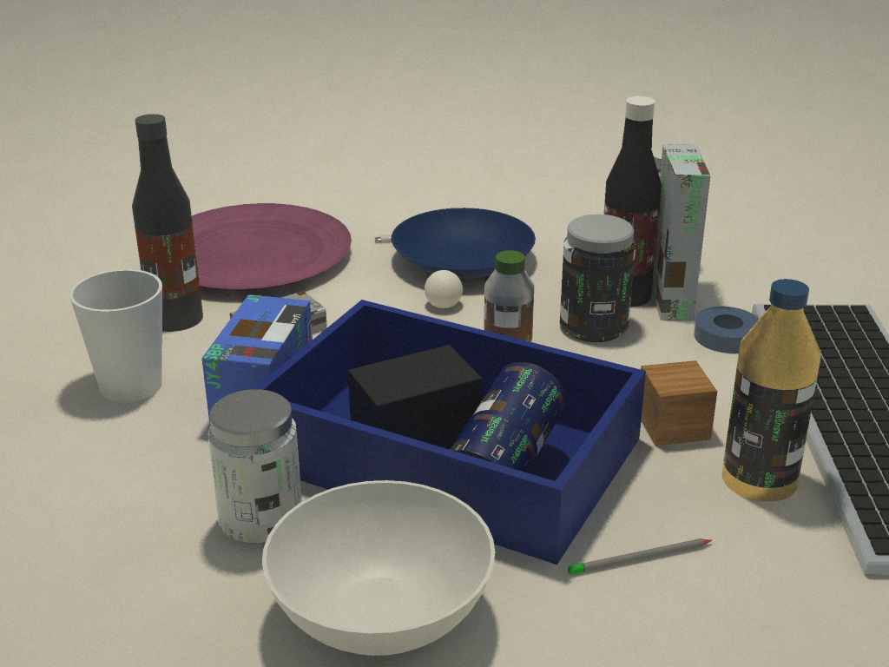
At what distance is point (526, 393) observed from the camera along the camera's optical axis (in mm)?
1038

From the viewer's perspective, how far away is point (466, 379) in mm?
1060

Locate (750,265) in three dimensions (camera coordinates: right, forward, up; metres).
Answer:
(0.368, 1.440, 0.082)

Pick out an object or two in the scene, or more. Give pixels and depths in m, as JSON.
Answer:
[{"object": "jar", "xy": [597, 278], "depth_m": 1.237}, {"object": "box", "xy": [680, 231], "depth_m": 1.269}]

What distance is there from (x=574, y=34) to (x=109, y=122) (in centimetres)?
91.5

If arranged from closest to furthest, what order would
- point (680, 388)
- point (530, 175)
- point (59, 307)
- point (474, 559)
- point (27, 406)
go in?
point (474, 559), point (680, 388), point (27, 406), point (59, 307), point (530, 175)

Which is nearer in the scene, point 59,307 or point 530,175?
point 59,307

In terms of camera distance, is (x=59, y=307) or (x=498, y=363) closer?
(x=498, y=363)

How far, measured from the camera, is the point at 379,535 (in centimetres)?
96.8

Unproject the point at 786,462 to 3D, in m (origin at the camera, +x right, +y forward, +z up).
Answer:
(0.293, 1.023, -0.110)

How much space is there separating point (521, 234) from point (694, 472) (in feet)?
1.544

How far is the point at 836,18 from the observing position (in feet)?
7.848

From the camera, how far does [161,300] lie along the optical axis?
3.795ft

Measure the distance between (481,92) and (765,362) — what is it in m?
1.123

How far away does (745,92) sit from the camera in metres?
1.997

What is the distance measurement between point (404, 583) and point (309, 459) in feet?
0.530

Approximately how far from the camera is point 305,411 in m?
1.031

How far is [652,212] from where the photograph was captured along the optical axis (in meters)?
1.298
